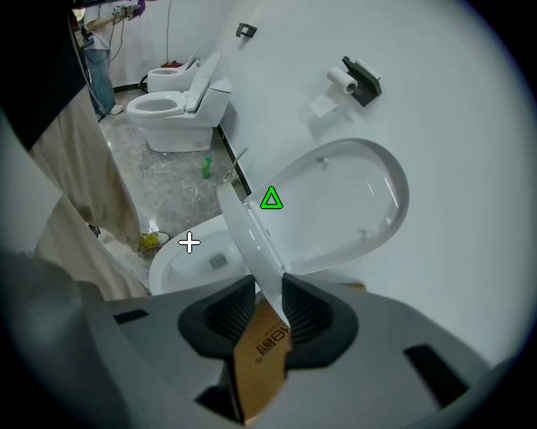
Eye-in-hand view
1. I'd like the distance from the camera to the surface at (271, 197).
~50.3 centimeters.
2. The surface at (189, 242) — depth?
~41.6 centimeters.
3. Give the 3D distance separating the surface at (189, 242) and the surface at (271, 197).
~35.7 centimeters.
